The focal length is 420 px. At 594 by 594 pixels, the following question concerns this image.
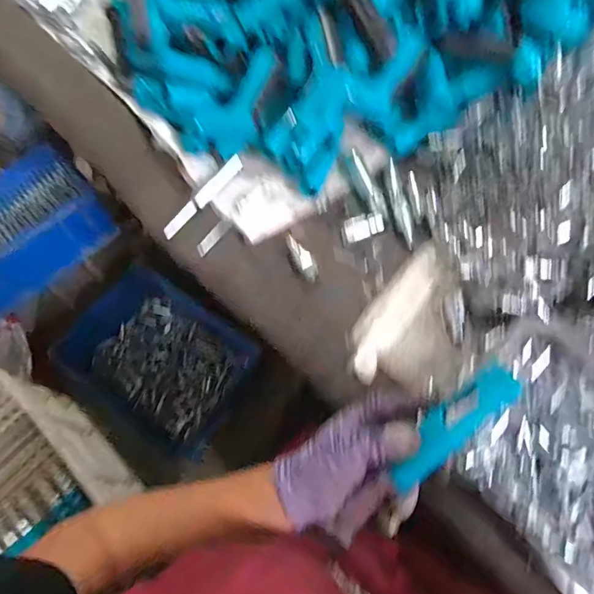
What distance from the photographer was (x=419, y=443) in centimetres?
31.0

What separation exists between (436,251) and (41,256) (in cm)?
80.5

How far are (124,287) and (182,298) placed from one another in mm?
143

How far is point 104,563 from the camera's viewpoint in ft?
1.006

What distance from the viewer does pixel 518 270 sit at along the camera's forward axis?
0.469 m

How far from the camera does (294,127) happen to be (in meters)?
0.511

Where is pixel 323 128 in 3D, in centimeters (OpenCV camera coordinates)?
(3.2, -20.7, 51.3)

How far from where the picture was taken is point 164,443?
946 millimetres

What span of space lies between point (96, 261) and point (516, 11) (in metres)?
0.924

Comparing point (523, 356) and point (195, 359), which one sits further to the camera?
point (195, 359)

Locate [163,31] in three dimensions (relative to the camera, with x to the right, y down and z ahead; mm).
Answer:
(-179, -355, 556)

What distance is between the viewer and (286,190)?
1.787ft

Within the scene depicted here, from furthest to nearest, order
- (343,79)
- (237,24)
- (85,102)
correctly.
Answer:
(85,102), (237,24), (343,79)

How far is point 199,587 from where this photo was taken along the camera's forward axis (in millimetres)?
248

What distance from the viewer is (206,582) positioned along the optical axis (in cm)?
25.3

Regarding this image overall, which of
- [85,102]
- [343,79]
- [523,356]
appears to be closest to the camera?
[523,356]

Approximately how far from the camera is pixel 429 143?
1.790ft

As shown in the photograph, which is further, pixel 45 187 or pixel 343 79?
pixel 45 187

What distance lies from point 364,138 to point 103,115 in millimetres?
483

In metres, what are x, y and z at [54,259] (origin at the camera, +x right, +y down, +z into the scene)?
(-0.530, -0.081, 0.908)

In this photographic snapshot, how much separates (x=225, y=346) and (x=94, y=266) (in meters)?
0.364

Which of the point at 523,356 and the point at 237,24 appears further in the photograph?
the point at 237,24

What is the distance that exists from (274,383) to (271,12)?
0.754 meters
